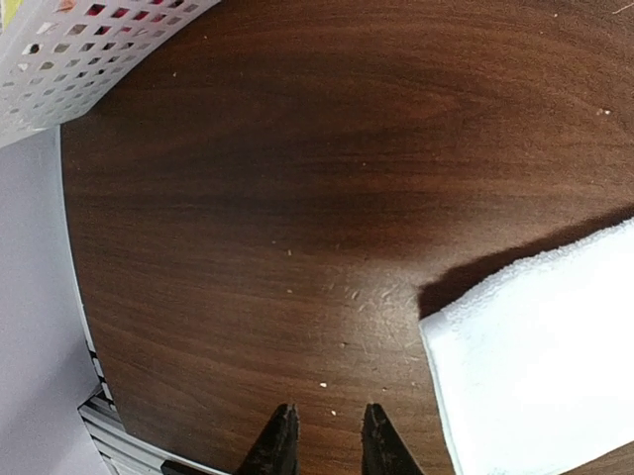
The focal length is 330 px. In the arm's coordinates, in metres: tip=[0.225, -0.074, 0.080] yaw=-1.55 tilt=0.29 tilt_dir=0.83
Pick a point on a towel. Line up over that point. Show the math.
Towel: pixel (531, 351)
Where the gripper would land: (360, 320)
Error right in the picture ~ 0.091 m
Error up in the picture ~ -0.011 m
Picture right, in the arm's axes = (cos(yaw), sin(yaw)) = (cos(-1.55), sin(-1.55)) = (0.021, -1.000)
Picture up, in the arm's axes = (-sin(yaw), cos(yaw)) = (1.000, 0.021)
Move = error right * picture right + error up * picture up = 0.091 * (0.021, -1.000) + (-0.011) * (1.000, 0.021) = (-0.009, -0.091) m
New position = tip + move = (0.225, -0.074) + (-0.009, -0.091) = (0.216, -0.165) m
Distance to move = sqrt((-0.009)**2 + (-0.091)**2) = 0.091 m
Already lined up (within 0.02 m)? 0.091 >= 0.02, so no
